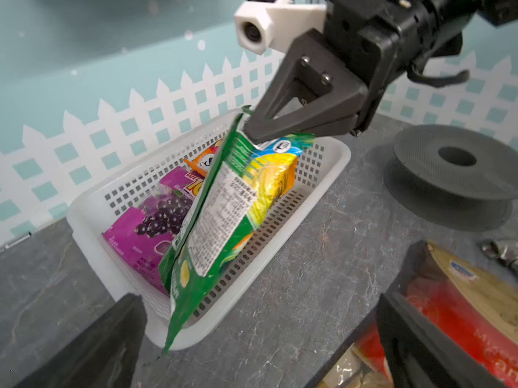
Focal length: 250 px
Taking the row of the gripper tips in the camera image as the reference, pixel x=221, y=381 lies below it.
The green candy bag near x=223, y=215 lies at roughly 160 mm from the camera.
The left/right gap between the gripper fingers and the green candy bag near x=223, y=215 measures 21 mm left.
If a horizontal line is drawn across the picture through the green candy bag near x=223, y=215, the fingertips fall below it.
